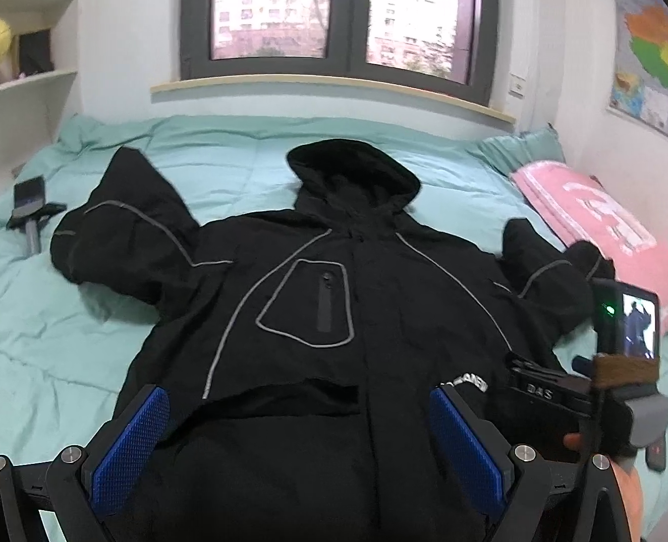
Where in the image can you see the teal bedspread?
(5, 334)

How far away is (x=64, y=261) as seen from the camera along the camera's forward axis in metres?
0.376

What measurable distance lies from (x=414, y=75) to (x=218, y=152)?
0.812 meters

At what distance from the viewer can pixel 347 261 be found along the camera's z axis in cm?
47.7

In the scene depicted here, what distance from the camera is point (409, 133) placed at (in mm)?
987

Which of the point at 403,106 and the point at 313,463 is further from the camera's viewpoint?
the point at 403,106

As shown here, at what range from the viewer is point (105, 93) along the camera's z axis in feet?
2.671

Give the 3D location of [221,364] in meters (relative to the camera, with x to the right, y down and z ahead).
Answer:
(-0.111, 0.093, 0.288)

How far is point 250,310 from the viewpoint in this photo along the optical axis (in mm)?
361

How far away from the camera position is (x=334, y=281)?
43.8cm

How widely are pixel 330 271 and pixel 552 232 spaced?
2.302 ft

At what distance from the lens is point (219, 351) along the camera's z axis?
30.1cm

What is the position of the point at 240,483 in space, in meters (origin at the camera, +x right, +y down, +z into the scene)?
(-0.064, 0.153, 0.179)

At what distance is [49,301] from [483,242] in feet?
2.607

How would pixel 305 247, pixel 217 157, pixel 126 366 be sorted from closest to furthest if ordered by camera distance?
pixel 126 366, pixel 305 247, pixel 217 157

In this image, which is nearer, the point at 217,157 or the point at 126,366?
the point at 126,366

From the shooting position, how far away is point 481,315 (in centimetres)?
40.5

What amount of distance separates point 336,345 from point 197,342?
151 mm
